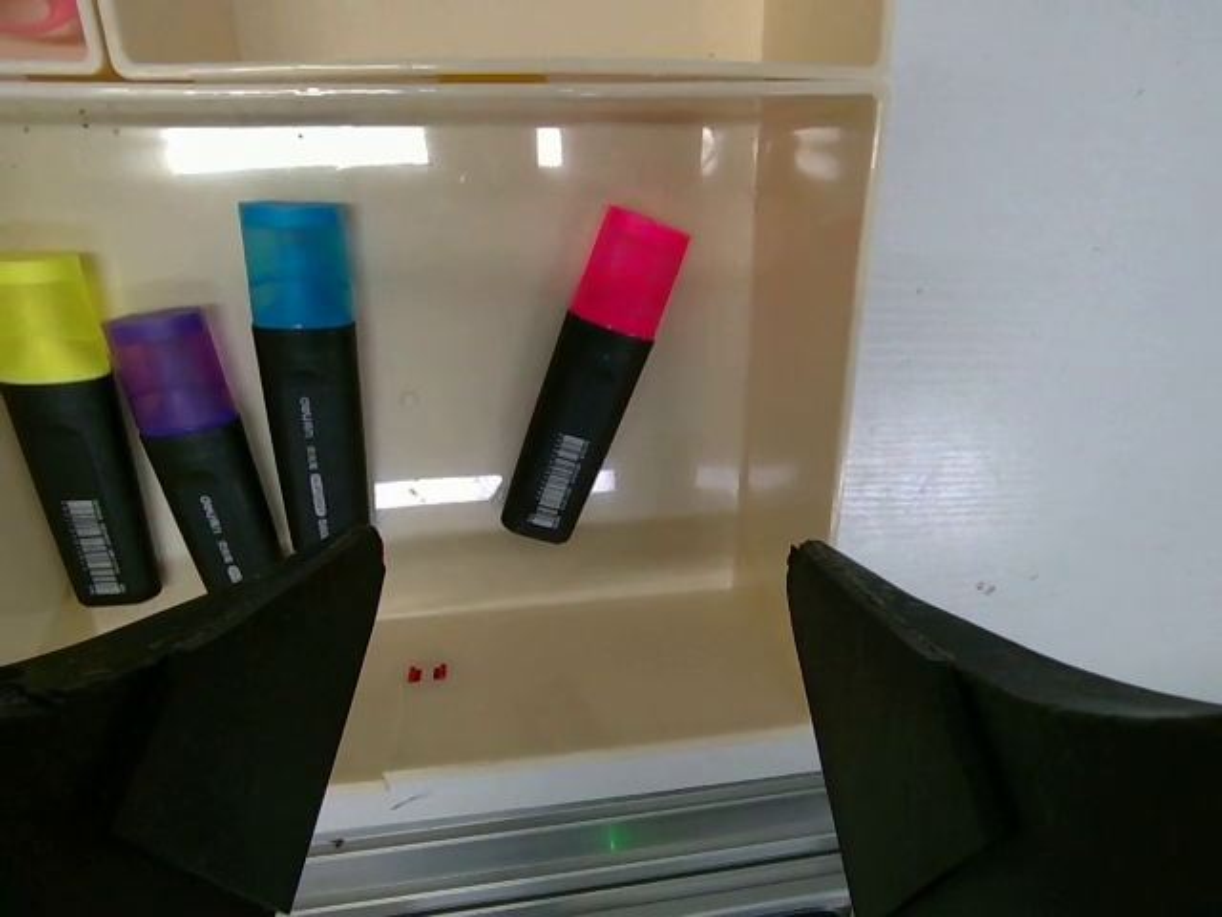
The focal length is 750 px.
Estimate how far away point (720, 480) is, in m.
0.259
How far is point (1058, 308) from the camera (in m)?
0.258
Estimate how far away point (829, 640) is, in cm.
12.1
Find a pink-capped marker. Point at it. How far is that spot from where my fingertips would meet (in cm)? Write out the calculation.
Where the fingertips would meet: pixel (580, 549), depth ≈ 14.9 cm
Pink-capped marker: pixel (594, 375), depth ≈ 22.1 cm
Ahead = object depth - fingertip depth = 22.1 - 14.9 = 7.2 cm
Right of the fingertips ≈ 0.1 cm
Down from the fingertips ≈ -4.3 cm
Total distance = sqrt(ahead^2 + right^2 + down^2) = sqrt(7.2^2 + 0.1^2 + (-4.3)^2) = 8.4 cm
